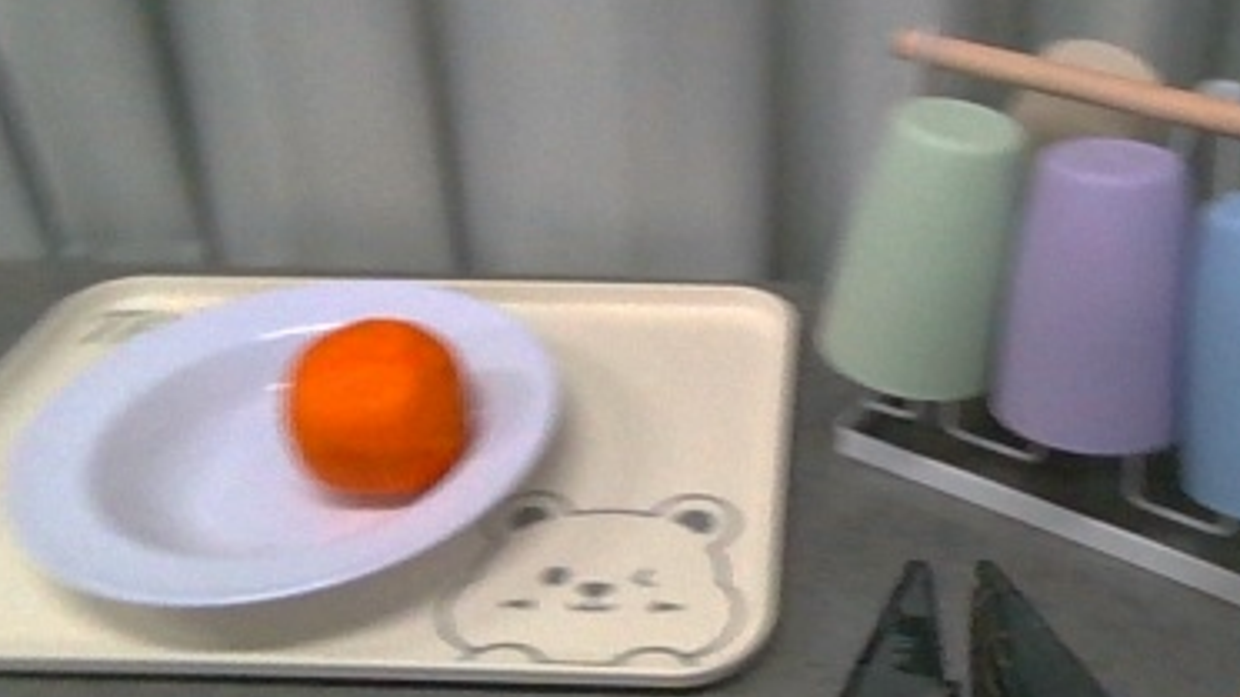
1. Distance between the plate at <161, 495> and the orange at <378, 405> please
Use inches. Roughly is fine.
The distance is about 5 in.
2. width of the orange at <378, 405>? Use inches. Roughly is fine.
Just about 3 in.
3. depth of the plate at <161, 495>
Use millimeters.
576 mm, roughly.
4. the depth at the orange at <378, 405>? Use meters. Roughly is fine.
The depth is 0.53 m.
